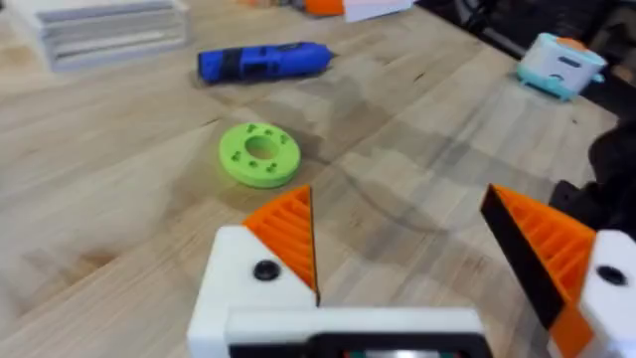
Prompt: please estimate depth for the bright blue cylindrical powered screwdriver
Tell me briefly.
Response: That's 0.493 m.

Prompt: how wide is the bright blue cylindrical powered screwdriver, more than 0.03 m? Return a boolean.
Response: True

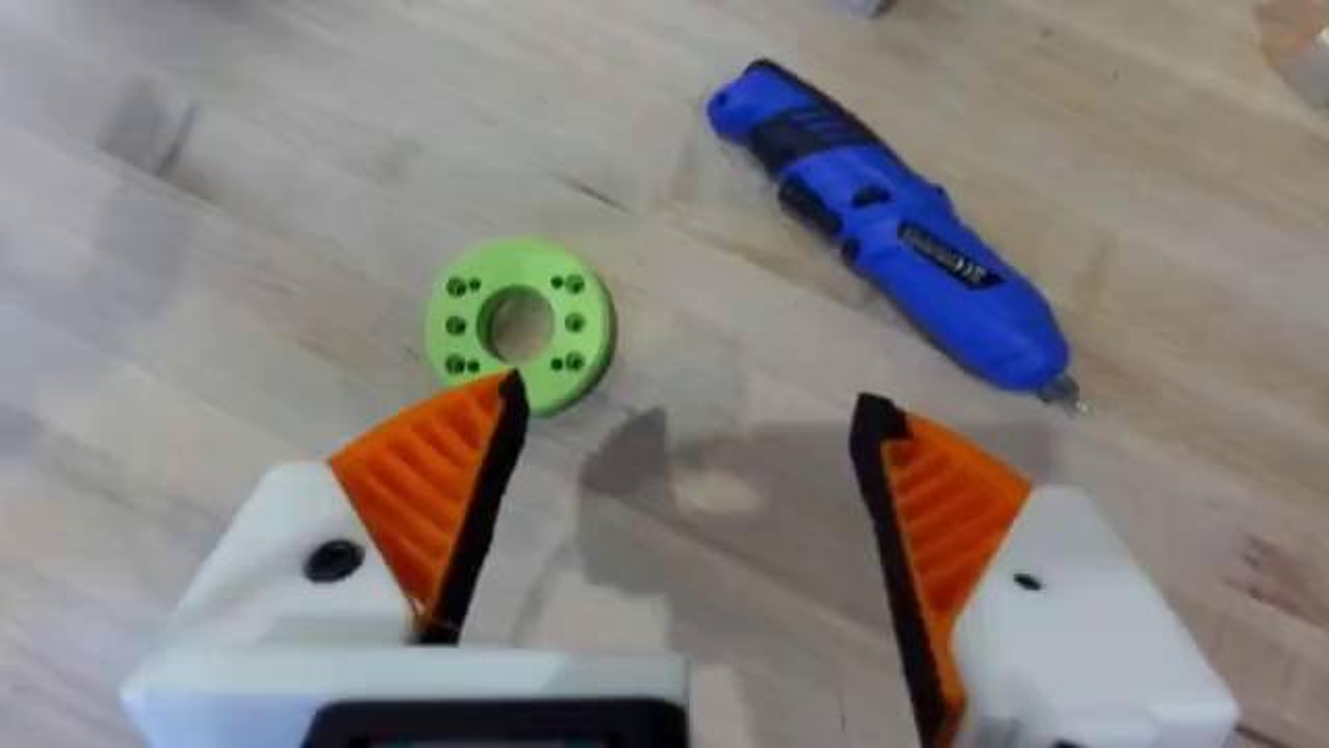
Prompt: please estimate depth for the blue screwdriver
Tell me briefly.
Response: That's 0.338 m.

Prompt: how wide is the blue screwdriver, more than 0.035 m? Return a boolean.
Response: True

